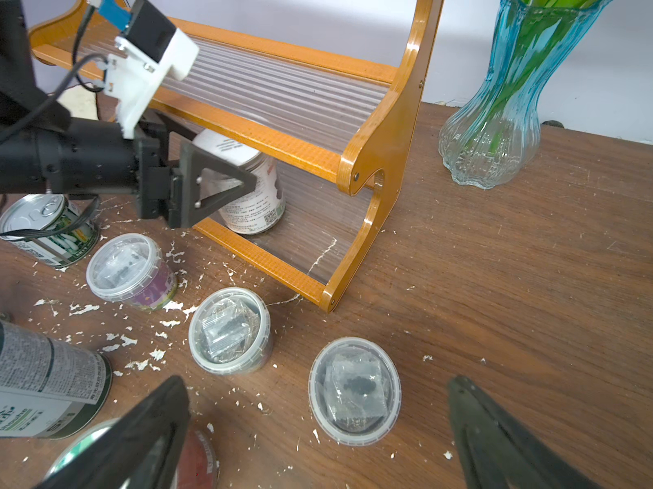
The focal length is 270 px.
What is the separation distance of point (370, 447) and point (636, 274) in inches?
13.31

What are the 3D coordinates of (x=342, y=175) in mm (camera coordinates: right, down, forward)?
(11, -45, 188)

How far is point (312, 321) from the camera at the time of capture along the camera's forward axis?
304 mm

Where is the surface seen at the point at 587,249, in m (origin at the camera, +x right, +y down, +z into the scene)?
(0.305, 0.005, 0.336)

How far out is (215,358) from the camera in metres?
0.228

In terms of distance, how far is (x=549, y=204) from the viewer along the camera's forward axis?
372 millimetres

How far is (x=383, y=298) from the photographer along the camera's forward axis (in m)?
0.314

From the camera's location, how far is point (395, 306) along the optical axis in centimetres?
30.9

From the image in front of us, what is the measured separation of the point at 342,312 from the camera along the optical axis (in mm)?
307

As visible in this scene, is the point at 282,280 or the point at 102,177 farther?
the point at 282,280

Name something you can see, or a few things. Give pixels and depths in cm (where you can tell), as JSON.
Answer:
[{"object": "white-lidded jar", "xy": [255, 208], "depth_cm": 31.7}, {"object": "clear cup", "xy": [354, 392]}]

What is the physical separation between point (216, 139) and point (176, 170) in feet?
0.232

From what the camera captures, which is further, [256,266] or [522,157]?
[522,157]

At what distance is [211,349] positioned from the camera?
0.230 m

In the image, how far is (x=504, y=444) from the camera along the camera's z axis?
0.071 m

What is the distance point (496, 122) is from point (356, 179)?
0.790ft

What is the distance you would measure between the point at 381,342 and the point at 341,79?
25.2 centimetres

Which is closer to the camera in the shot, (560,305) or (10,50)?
(10,50)
